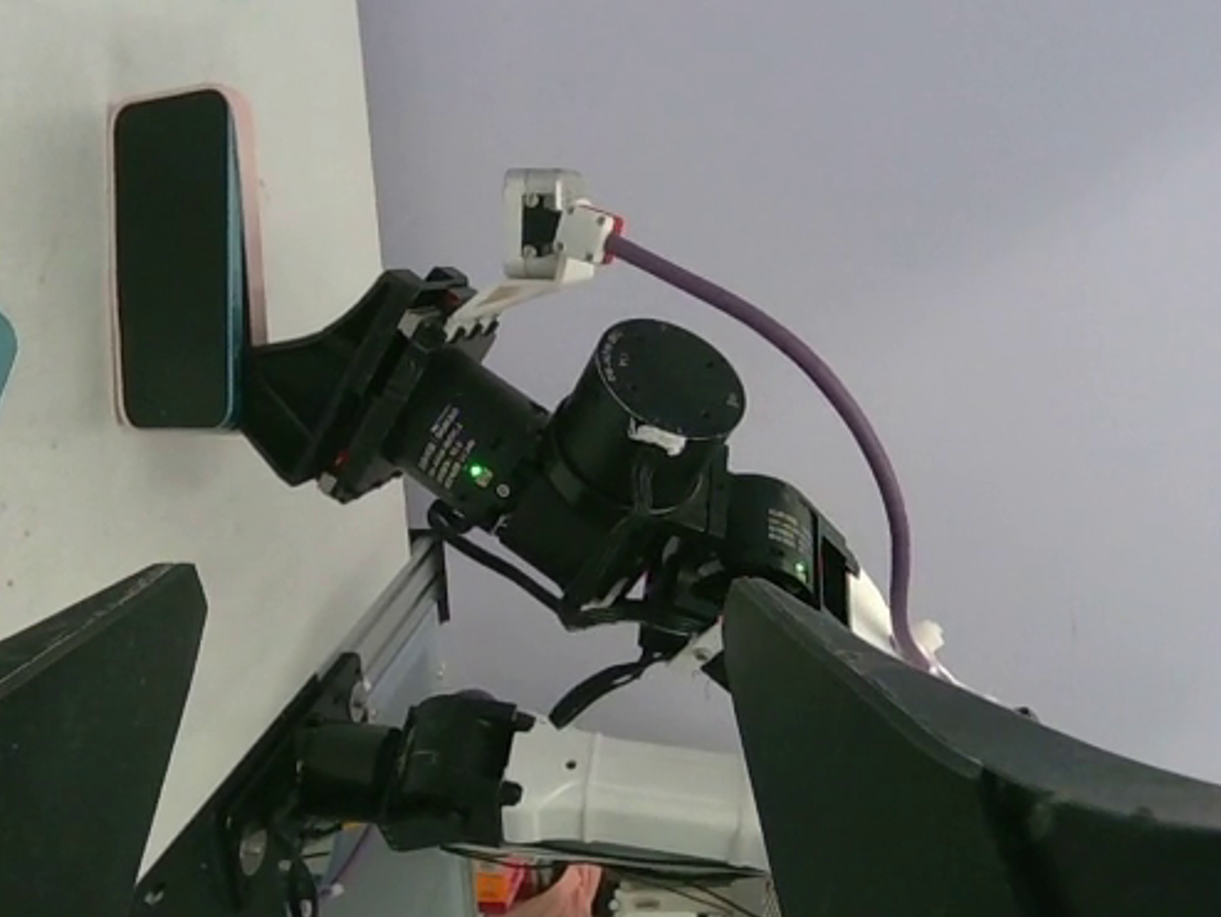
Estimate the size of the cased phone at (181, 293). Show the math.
Actual size ~ 14.1 cm
Endpoints: (174, 96), (186, 429)
Size in pixels = sqrt((186 - 174)**2 + (429 - 96)**2) = 333 px
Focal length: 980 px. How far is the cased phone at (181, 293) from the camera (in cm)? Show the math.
Depth = focal length * actual size / size in pixels = 980 * 14.1 / 333 = 41.5 cm
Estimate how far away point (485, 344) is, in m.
0.419
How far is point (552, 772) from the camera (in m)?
0.570
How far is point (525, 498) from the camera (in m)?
0.389
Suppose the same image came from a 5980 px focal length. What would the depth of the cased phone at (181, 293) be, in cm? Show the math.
Depth = focal length * actual size / size in pixels = 5980 * 14.1 / 333 = 253.2 cm
